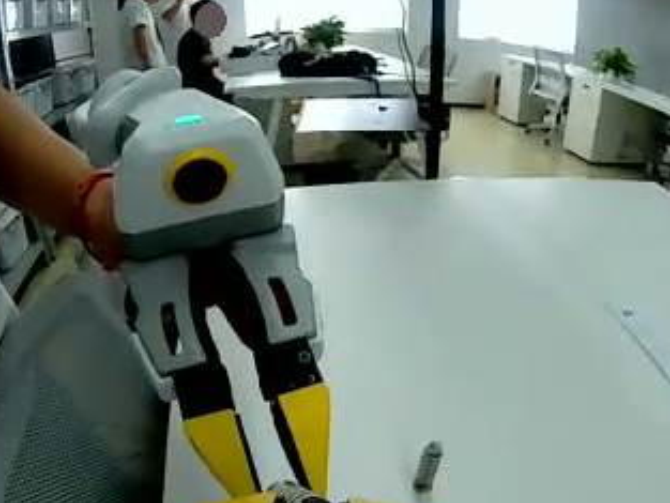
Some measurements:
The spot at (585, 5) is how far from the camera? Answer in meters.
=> roughly 4.28 meters
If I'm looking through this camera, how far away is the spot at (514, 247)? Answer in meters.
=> roughly 0.70 meters
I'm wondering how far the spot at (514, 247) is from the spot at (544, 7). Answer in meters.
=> roughly 5.06 meters
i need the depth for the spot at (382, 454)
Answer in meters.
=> roughly 0.37 meters
